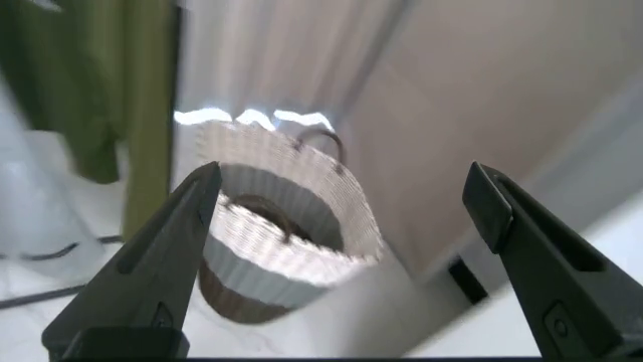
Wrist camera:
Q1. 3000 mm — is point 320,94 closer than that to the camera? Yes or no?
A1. yes

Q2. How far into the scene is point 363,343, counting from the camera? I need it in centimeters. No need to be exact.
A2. about 106 cm

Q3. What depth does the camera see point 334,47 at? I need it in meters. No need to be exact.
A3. about 1.60 m

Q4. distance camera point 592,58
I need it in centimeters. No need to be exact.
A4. about 88 cm

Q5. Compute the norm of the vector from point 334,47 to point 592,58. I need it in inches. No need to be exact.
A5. about 41 in

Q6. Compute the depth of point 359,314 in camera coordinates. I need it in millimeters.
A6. about 1130 mm

